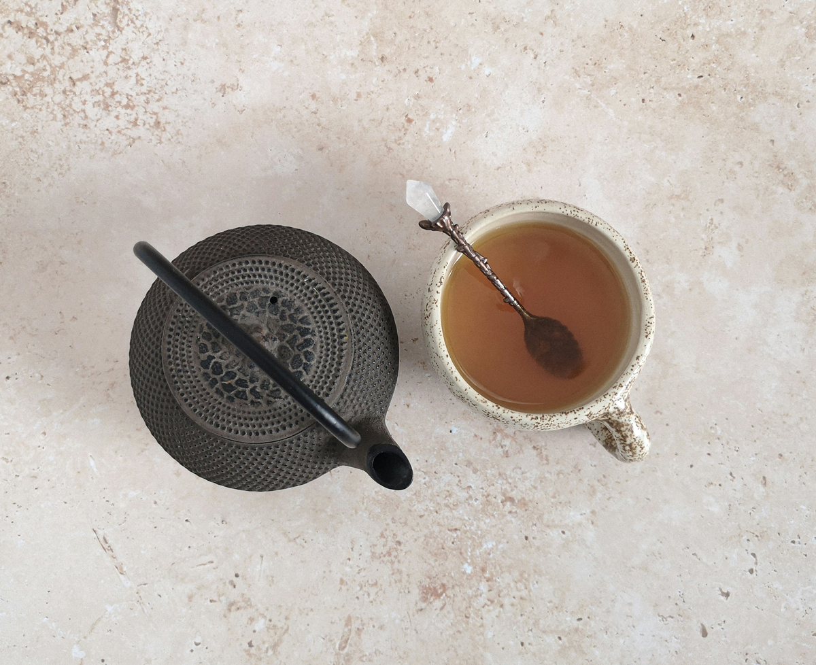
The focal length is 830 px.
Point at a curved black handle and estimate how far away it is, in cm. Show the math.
Position in the image: (245, 344)
Endpoints: (136, 243), (358, 444)
Span in the image = sqrt((358 - 136)^2 + (444 - 243)^2) = 299 px
Real span ≈ 11.9 cm
Distance from the camera = focal length * real span / span in the image = 830 * 11.9 / 299 = 33.0 cm
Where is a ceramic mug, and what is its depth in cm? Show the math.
Position in the image: (608, 395)
Endpoints: (484, 211), (640, 458)
Span in the image = sqrt((640 - 484)^2 + (458 - 211)^2) = 292 px
Real span ≈ 14.3 cm
Distance from the camera = focal length * real span / span in the image = 830 * 14.3 / 292 = 40.6 cm
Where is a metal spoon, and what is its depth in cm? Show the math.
Position in the image: (536, 329)
Endpoints: (409, 180), (576, 374)
Span in the image = sqrt((576 - 409)^2 + (374 - 180)^2) = 256 px
Real span ≈ 13.3 cm
Distance from the camera = focal length * real span / span in the image = 830 * 13.3 / 256 = 43.1 cm
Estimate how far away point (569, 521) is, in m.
0.490
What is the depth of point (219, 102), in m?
0.488
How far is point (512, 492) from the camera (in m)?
0.490
